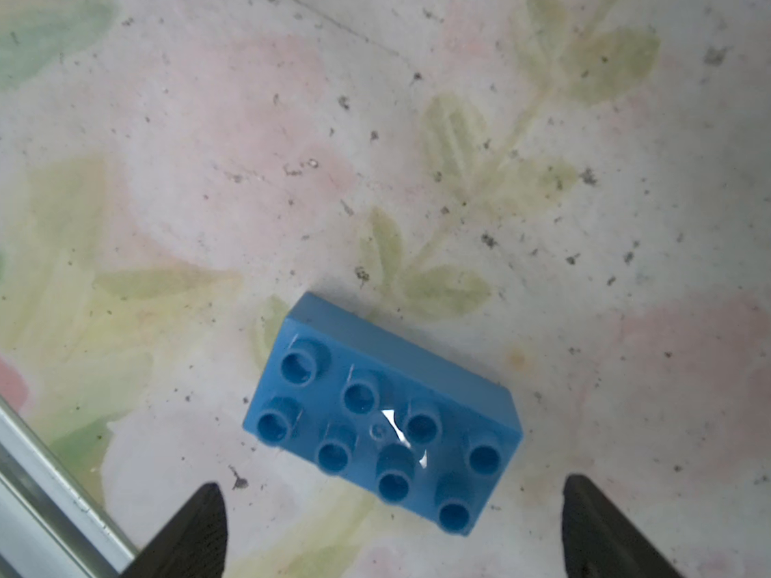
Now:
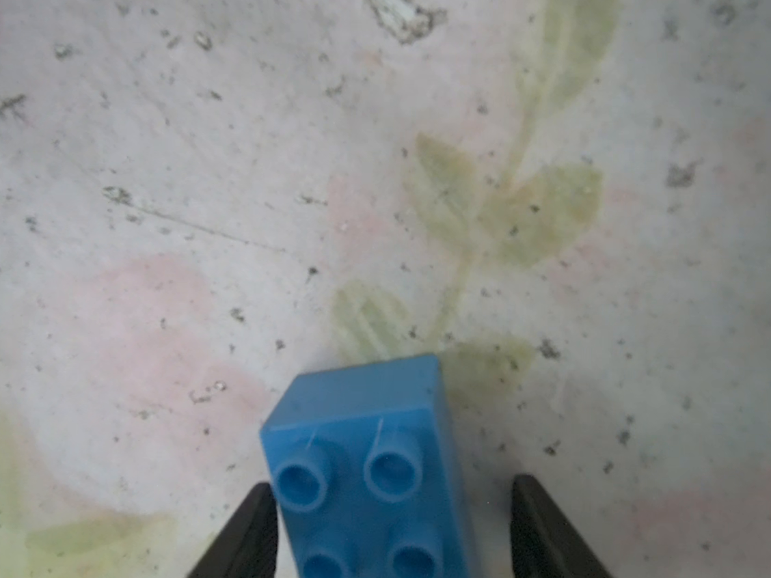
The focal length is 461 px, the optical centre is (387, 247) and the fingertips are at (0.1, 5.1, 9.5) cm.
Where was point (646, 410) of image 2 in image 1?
[650, 238]
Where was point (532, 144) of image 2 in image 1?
[614, 7]
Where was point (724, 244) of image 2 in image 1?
[733, 116]
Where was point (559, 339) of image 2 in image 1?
[598, 169]
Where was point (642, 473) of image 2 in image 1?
[635, 288]
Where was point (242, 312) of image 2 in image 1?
[348, 101]
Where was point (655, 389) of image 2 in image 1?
[660, 222]
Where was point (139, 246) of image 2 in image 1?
[271, 24]
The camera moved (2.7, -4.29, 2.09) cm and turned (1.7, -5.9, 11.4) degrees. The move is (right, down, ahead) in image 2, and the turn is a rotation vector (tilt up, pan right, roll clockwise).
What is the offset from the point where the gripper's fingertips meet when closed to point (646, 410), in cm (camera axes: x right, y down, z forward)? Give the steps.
In image 1: (650, 238)
Lens distortion: small
Corrected for the turn = (650, 238) rotated by (-1.7, 5.9, -11.4) degrees = (710, 191)
Disparity in y = 191 - 410 = -219 px
Pixels from centre = 191 - 247 = -56 px
Depth = (focal length · move down - pixels from centre · move ahead) / disparity = (461 · (-4.29) - (-56) · 2.09) / (-219) = (-1977.69 - (-117.04)) / (-219) = -1860.65 / (-219) = 8.5 cm
Right of the camera ≈ 4.8 cm
Down from the camera ≈ 2.8 cm
Offset = (right, down, depth) - fingertips = (4.8, 2.8, 8.5) - (0.1, 5.1, 9.5) = (4.7, -2.3, -1.0) cm
Between the fingers? no
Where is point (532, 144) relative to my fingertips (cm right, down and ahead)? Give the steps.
In image 1: (614, 7)
Lens distortion: small
Corrected for the turn = (614, 7) rotated by (-1.7, 5.9, -11.4) degrees = (618, -34)
Disparity in y = -34 - 144 = -178 px
Pixels from centre = -34 - 247 = -281 px
Depth = (focal length · move down - pixels from centre · move ahead) / disparity = (461 · (-4.29) - (-281) · 2.09) / (-178) = (-1977.69 - (-587.29)) / (-178) = -1390.4 / (-178) = 7.8 cm
Right of the camera ≈ 2.4 cm
Down from the camera ≈ -1.6 cm
Offset = (right, down, depth) - fingertips = (2.4, -1.6, 7.8) - (0.1, 5.1, 9.5) = (2.3, -6.7, -1.7) cm
Between the fingers? no
